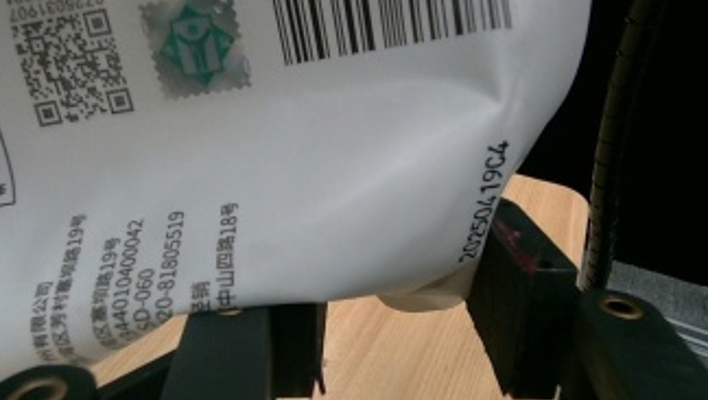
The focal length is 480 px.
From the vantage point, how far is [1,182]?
0.077 m

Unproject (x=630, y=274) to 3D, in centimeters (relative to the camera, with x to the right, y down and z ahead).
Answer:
(70.9, 19.1, 121.3)

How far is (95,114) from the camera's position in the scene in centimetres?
7.6

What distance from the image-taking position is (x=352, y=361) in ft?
0.747

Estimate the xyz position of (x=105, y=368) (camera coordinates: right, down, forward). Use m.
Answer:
(-0.115, 0.078, 0.217)

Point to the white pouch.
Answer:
[215, 127]

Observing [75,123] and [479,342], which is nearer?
[75,123]

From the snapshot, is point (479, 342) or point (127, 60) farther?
point (479, 342)

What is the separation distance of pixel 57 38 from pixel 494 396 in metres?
0.213

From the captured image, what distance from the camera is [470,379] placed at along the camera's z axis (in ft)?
0.731

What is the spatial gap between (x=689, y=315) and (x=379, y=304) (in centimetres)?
117.9

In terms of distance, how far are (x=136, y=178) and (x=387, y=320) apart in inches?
7.62

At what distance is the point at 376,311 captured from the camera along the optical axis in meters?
0.255

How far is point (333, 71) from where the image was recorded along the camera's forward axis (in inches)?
2.88

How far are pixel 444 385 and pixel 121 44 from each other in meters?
0.199

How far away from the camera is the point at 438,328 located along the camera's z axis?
9.73 inches

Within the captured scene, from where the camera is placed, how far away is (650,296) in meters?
1.159
